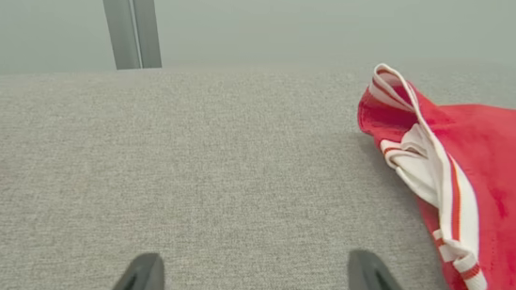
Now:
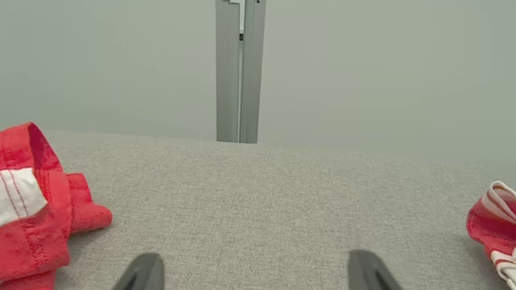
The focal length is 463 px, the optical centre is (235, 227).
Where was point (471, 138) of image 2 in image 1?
[381, 43]
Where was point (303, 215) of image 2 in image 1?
[185, 132]
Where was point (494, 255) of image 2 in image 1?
[384, 145]
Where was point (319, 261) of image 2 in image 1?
[200, 178]
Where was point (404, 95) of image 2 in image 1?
[307, 3]
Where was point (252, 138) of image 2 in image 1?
[156, 69]
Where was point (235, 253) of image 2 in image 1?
[105, 182]
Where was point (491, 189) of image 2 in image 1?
[376, 75]
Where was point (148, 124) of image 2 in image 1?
[39, 67]
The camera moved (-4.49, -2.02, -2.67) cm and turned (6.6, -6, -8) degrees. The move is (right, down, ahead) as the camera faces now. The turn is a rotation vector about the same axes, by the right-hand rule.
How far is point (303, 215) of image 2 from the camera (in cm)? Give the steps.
Match in image 1: (185, 132)
Lens distortion: small
Corrected for the turn = (185, 132) rotated by (-6.6, 6, 8) degrees = (244, 184)
Disparity in x = 244 - 303 = -59 px
Pixels from centre = 244 - 235 = 9 px
Depth = (focal length × move right - pixels from centre × move ahead) / disparity = (463 × (-4.49) - 9 × (-2.67)) / (-59) = (-2078.87 - (-24.03)) / (-59) = -2054.84 / (-59) = 34.8 cm
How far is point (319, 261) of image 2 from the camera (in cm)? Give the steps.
Match in image 1: (200, 178)
Lens distortion: small
Corrected for the turn = (200, 178) rotated by (-6.6, 6, 8) degrees = (252, 230)
Disparity in x = 252 - 319 = -67 px
Pixels from centre = 252 - 235 = 17 px
Depth = (focal length × move right - pixels from centre × move ahead) / disparity = (463 × (-4.49) - 17 × (-2.67)) / (-67) = (-2078.87 - (-45.39)) / (-67) = -2033.48 / (-67) = 30.4 cm
